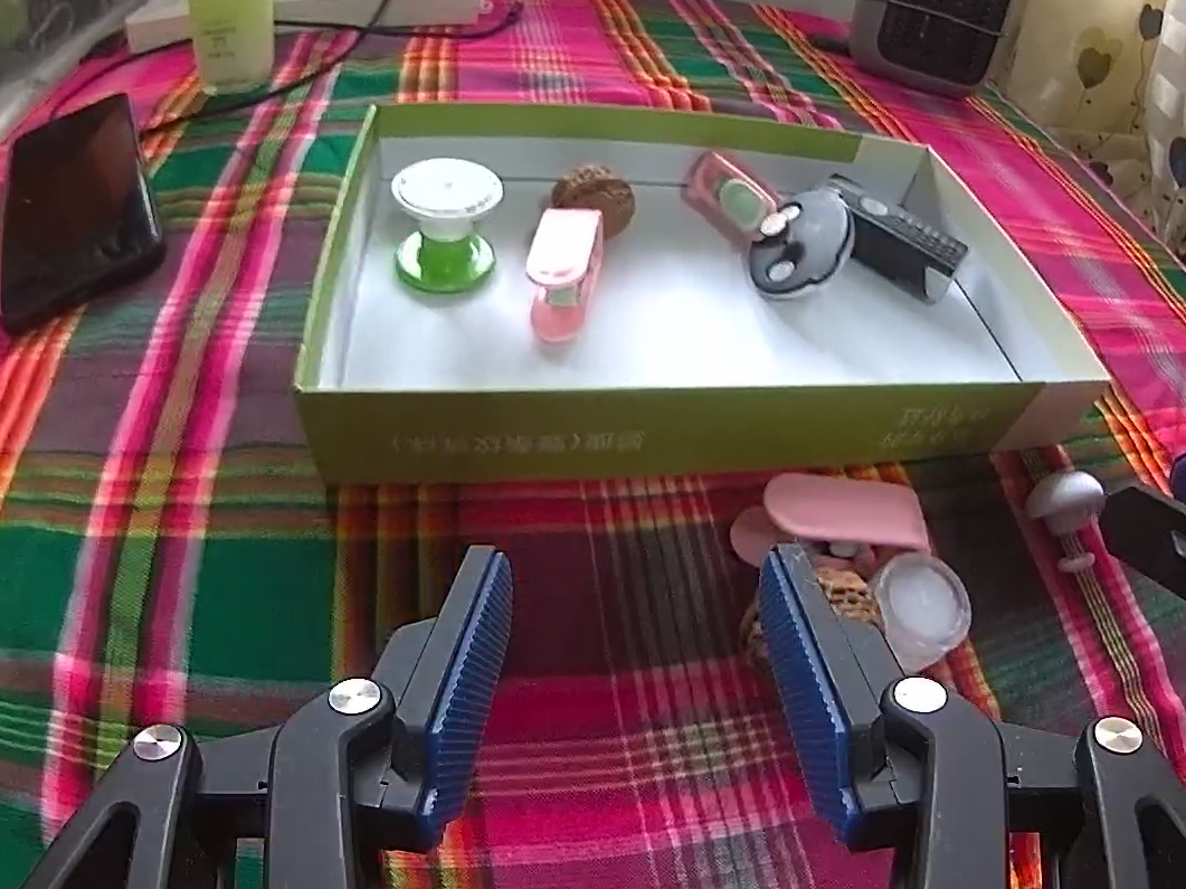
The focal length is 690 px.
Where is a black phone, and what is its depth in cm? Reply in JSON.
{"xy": [74, 204], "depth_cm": 20.7}
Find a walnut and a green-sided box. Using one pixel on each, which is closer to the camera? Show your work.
Walnut: at (594, 192), depth ≈ 22.9 cm
Green-sided box: at (690, 424), depth ≈ 16.4 cm
Comparison: 16.4 < 22.9
Answer: green-sided box
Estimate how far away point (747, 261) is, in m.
0.253
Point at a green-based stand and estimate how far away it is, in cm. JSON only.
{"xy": [444, 226], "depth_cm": 20.0}
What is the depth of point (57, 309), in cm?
18.1
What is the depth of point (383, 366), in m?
0.190
